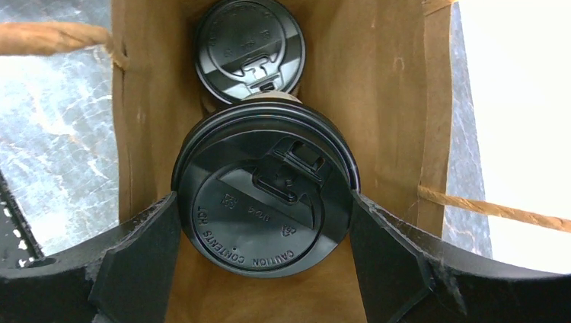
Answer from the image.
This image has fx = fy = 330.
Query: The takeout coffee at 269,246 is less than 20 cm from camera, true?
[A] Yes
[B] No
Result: A
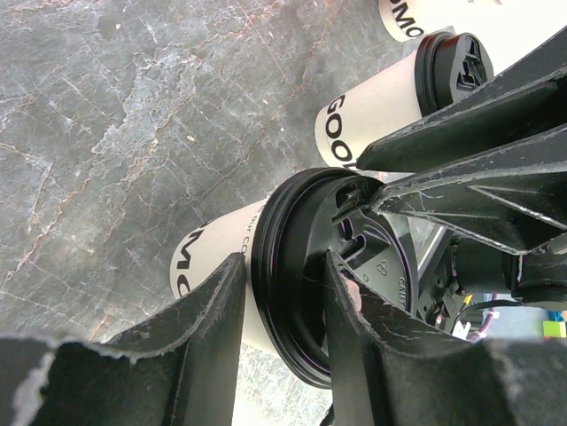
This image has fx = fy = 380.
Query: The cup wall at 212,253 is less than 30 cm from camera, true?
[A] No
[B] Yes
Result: B
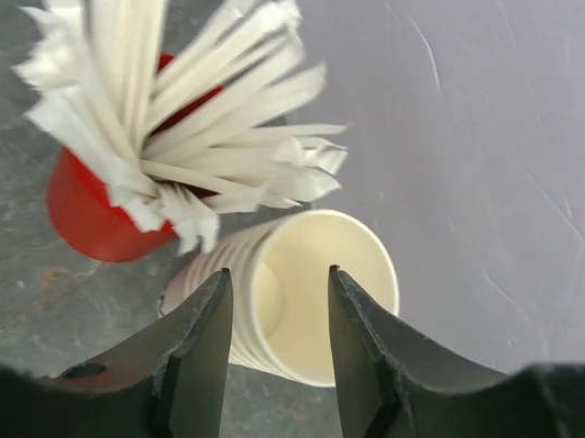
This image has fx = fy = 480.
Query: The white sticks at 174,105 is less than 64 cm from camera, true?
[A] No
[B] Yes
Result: B
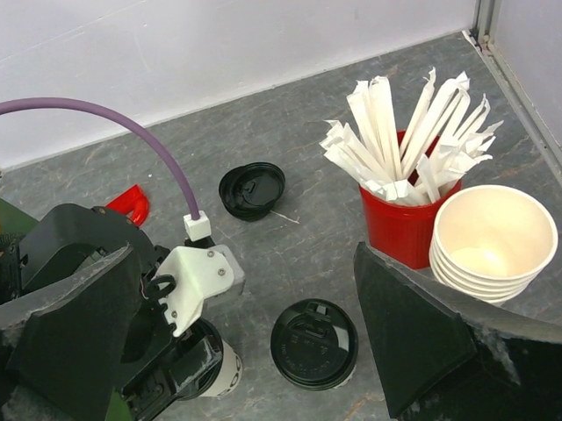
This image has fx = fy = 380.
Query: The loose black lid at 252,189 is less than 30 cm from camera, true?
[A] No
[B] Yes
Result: A
